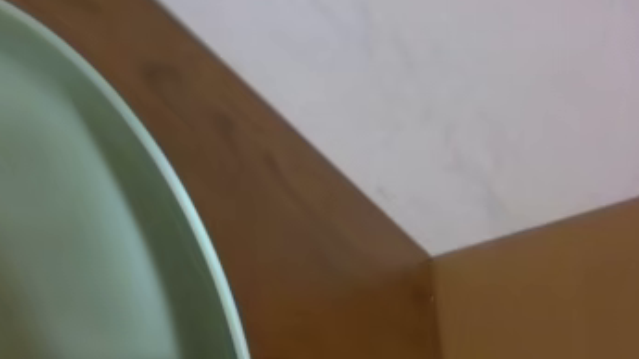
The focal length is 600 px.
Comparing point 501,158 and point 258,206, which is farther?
point 501,158

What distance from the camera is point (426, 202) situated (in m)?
0.82

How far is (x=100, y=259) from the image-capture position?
0.329 feet

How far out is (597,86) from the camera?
0.67 m

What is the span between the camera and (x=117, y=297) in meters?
0.10

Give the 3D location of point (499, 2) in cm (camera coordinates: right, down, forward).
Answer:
(16.3, -16.2, 59.1)

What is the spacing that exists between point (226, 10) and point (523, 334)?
0.54 meters

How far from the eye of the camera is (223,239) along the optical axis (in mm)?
522

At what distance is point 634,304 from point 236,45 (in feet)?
1.79

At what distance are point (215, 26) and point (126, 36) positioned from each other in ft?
0.36

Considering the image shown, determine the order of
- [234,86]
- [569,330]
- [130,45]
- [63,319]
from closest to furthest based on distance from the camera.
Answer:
1. [63,319]
2. [130,45]
3. [234,86]
4. [569,330]

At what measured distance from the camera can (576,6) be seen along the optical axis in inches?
23.65

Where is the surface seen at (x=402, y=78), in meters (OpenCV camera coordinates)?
(0.085, -0.105, 0.657)

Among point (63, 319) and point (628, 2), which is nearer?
point (63, 319)

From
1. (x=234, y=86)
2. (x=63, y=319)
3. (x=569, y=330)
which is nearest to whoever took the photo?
(x=63, y=319)

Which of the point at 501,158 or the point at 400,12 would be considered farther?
the point at 501,158

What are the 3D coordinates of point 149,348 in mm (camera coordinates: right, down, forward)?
(-30, 30, 101)

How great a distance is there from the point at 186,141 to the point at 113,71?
0.09m

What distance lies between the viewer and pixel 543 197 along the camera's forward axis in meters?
0.81

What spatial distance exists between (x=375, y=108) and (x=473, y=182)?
18.4cm

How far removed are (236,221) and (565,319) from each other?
1.504ft

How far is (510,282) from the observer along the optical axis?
83.7cm

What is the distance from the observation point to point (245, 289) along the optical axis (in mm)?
521
